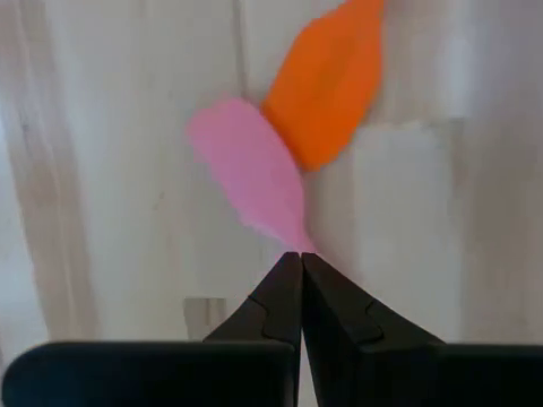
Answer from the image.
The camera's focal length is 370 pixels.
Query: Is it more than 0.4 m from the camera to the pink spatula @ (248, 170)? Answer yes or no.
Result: no
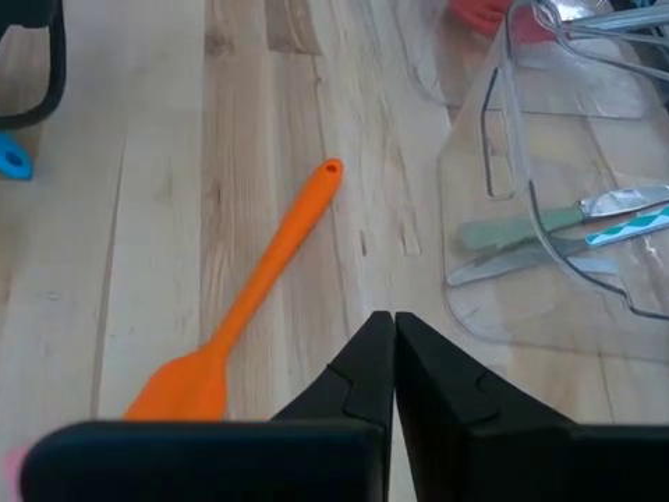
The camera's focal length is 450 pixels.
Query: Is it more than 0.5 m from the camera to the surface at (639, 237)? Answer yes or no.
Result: no
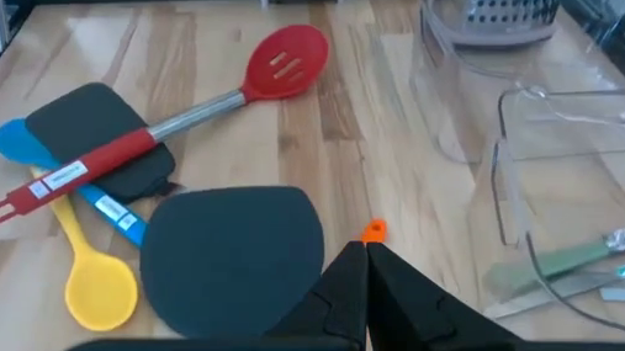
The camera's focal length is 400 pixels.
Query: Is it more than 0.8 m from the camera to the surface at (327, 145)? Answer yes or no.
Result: no
